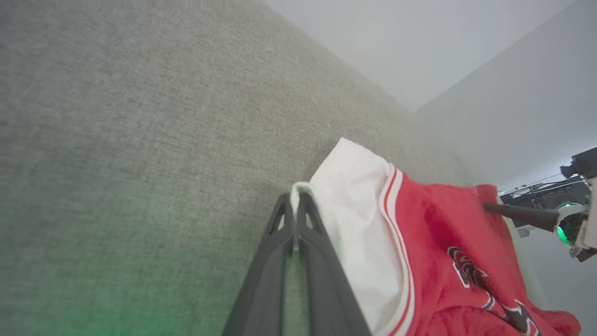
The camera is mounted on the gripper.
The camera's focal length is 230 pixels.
Judging by eye, the spot at pixel (405, 40) is fifty-one centimetres from the camera.
Measured from the camera, the farther of the spot at pixel (266, 212) and the spot at pixel (235, 26) is the spot at pixel (235, 26).
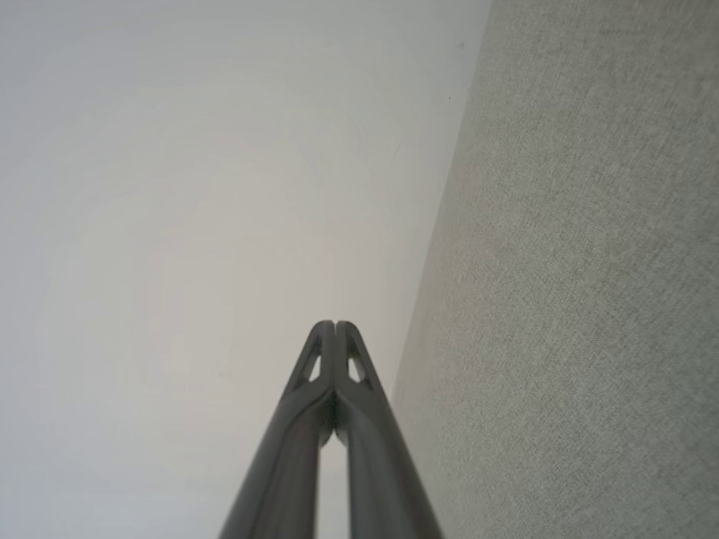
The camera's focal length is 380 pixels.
Judging by eye, the spot at pixel (637, 350) is sixteen centimetres from the camera.
Measured from the camera, the farther of the spot at pixel (683, 367) and the spot at pixel (591, 74) is the spot at pixel (591, 74).
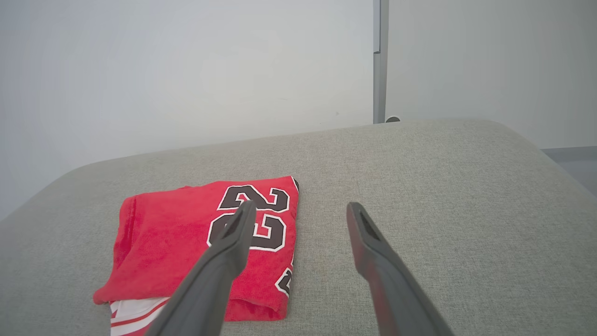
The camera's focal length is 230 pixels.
Judging by eye, the spot at pixel (124, 131) is seventy-eight centimetres from the camera.
Measured from the camera, the farther of the spot at pixel (351, 314) and the spot at pixel (495, 108) is the spot at pixel (495, 108).
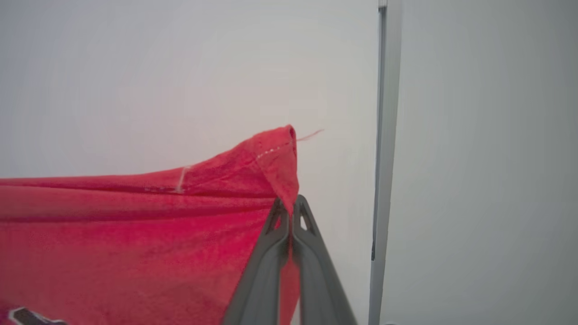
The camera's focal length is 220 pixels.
Judging by eye, the spot at pixel (248, 33) is thirty-seven centimetres from the camera.
